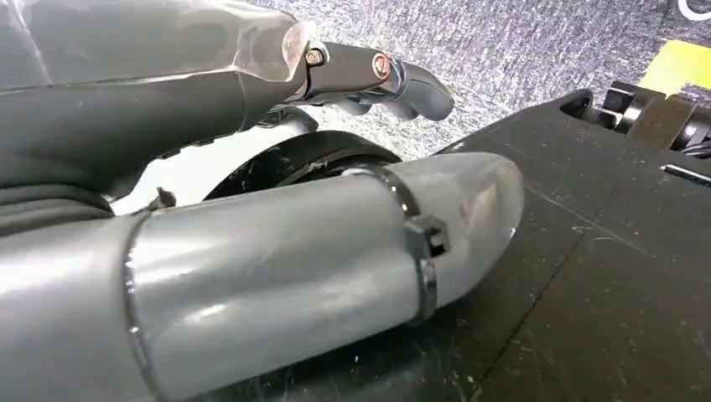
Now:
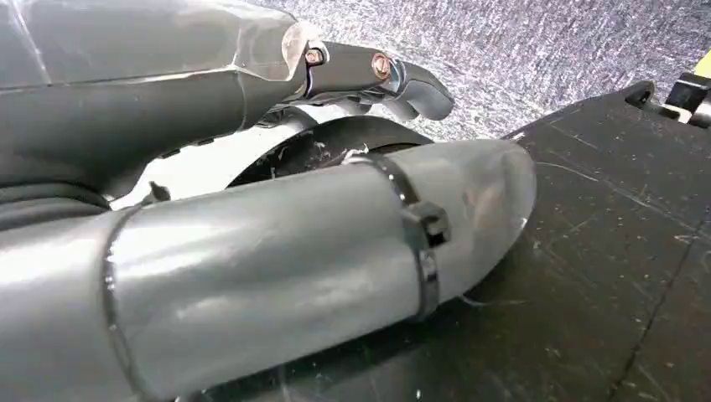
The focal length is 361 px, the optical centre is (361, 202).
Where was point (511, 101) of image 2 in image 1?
[483, 103]
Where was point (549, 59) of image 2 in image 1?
[516, 63]
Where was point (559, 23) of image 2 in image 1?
[524, 28]
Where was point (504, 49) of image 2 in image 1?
[473, 54]
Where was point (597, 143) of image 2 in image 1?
[525, 150]
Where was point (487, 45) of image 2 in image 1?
[457, 50]
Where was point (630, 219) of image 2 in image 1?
[540, 214]
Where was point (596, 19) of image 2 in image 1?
[557, 24]
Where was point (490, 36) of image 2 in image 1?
[460, 41]
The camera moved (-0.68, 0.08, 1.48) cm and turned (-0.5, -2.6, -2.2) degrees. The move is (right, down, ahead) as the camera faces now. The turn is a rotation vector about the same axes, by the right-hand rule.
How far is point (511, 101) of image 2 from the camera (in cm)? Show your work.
Match in image 1: (483, 103)
Lens distortion: small
Without the rotation = (483, 103) rotated by (0.5, 2.6, 2.2) degrees = (506, 103)
Disparity in x = 506 - 511 = -5 px, too small to triangulate
Depth ≈ 71.2 cm
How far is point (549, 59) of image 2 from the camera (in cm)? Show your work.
Match in image 1: (516, 63)
Lens distortion: small
Without the rotation = (516, 63) rotated by (0.5, 2.6, 2.2) degrees = (542, 63)
Disparity in x = 542 - 549 = -7 px, too small to triangulate
Depth ≈ 65.5 cm
